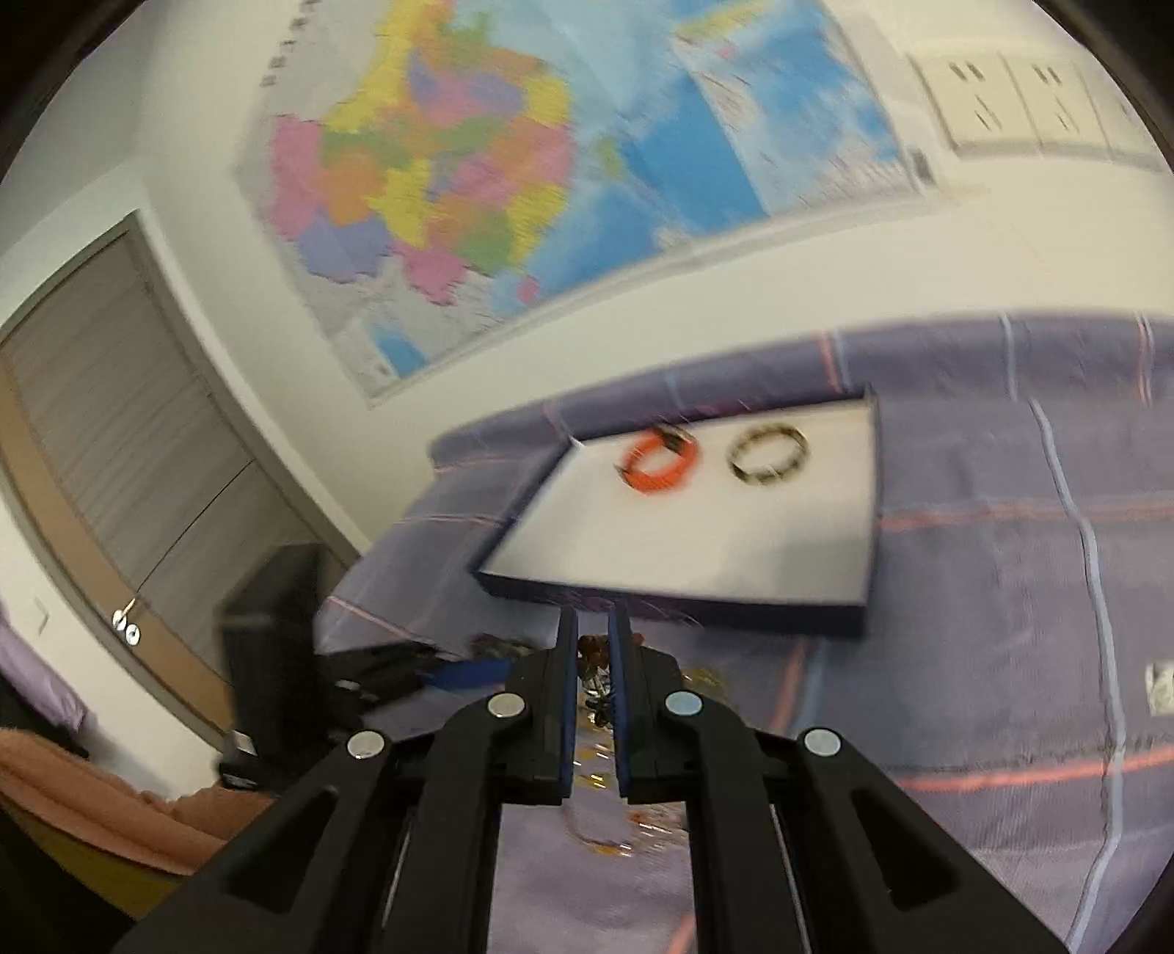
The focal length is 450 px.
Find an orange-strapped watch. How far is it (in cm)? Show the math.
Position in the image: (670, 439)
Edges: (635, 489), (684, 430)
Span in pixels = sqrt((684 - 635)^2 + (489 - 430)^2) = 77 px
True span ≈ 6.4 cm
Depth = focal length * true span / span in pixels = 450 * 6.4 / 77 = 37.4 cm
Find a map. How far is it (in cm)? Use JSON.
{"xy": [446, 166], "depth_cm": 37.9}
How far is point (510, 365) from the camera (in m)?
0.568
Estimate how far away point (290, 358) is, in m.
0.874
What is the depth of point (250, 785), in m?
0.134
